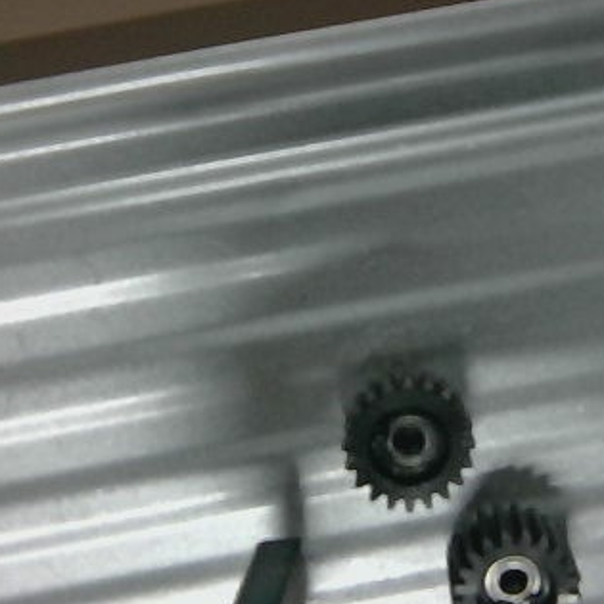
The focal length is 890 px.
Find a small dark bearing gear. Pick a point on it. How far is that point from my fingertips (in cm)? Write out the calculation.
Where the fingertips would meet: pixel (487, 582), depth ≈ 16.0 cm
Small dark bearing gear: pixel (407, 441), depth ≈ 14.3 cm
Forward = object depth - fingertip depth = 14.3 - 16.0 = -1.7 cm
Right of the fingertips ≈ -1.4 cm
Down from the fingertips ≈ -2.9 cm
Distance = √(forward² + right² + down²) = √((-1.7)² + (-1.4)² + (-2.9)²) = 3.6 cm
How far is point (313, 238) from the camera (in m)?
0.148
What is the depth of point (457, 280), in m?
0.150
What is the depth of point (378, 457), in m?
0.143
